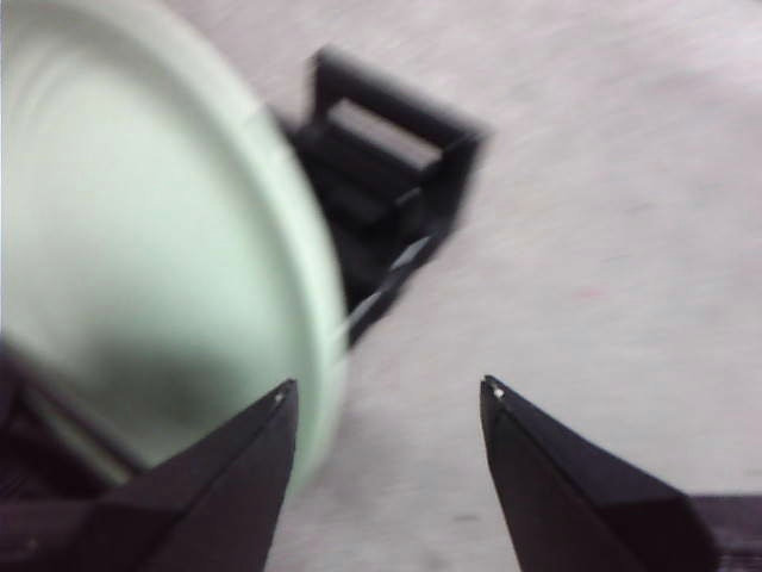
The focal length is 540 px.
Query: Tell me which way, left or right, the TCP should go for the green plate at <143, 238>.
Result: left
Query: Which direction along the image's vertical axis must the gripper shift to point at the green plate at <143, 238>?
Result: up
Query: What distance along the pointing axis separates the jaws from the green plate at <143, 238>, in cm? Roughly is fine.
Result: 8
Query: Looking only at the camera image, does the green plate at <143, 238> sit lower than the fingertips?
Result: no
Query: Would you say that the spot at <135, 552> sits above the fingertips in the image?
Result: no
